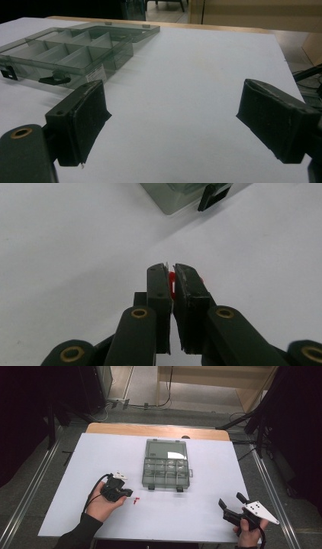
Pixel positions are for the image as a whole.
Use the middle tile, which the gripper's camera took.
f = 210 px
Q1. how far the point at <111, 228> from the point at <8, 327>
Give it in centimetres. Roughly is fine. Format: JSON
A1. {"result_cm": 9}

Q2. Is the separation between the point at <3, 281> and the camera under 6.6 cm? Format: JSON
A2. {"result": false}

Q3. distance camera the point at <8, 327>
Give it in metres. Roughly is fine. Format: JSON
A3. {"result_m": 0.12}

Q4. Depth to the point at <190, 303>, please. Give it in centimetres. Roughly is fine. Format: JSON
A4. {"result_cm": 8}

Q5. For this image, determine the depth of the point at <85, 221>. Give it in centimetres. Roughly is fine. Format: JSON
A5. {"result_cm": 14}

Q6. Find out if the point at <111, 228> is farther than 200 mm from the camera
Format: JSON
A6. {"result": false}

